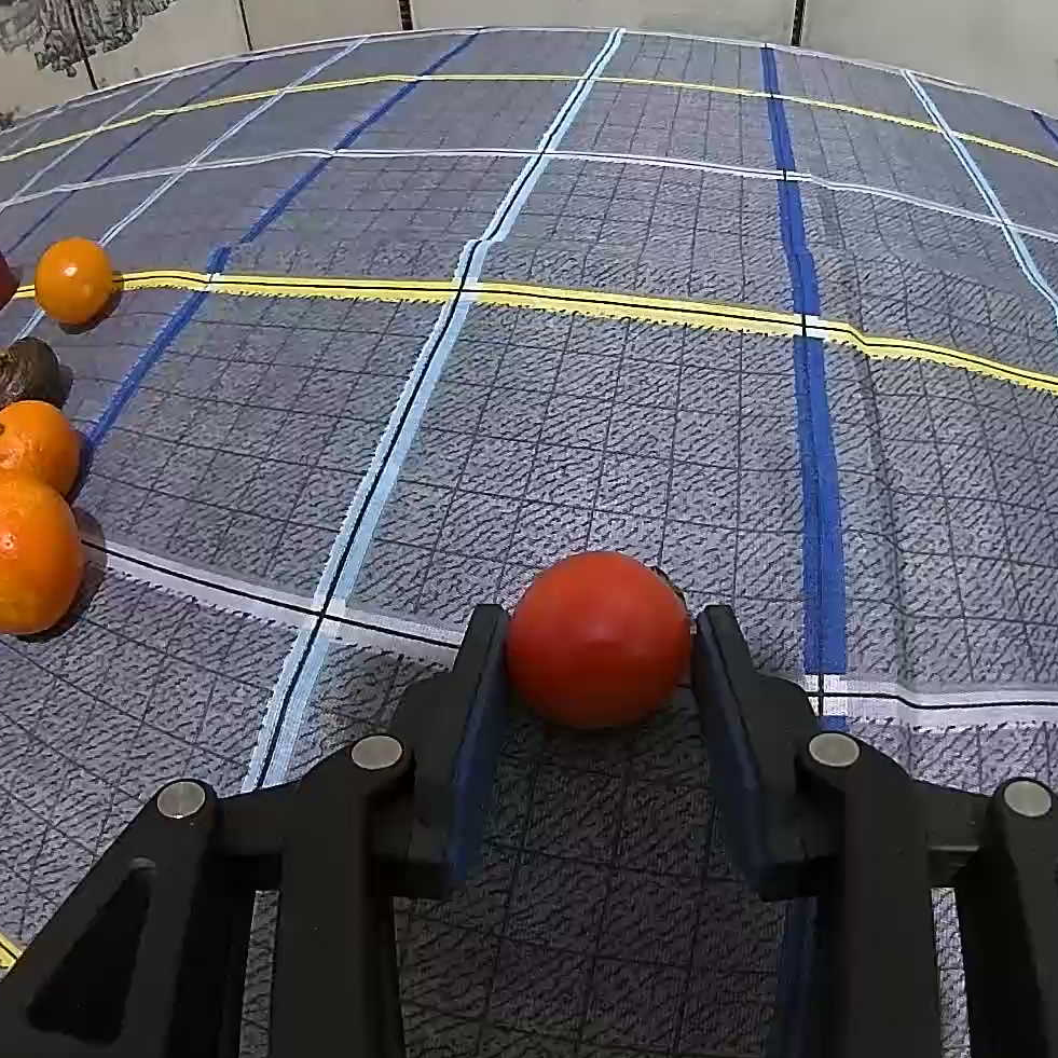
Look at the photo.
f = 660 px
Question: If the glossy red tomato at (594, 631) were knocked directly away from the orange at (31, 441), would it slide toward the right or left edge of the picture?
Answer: right

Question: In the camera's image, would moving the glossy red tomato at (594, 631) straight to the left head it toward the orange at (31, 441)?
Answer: yes

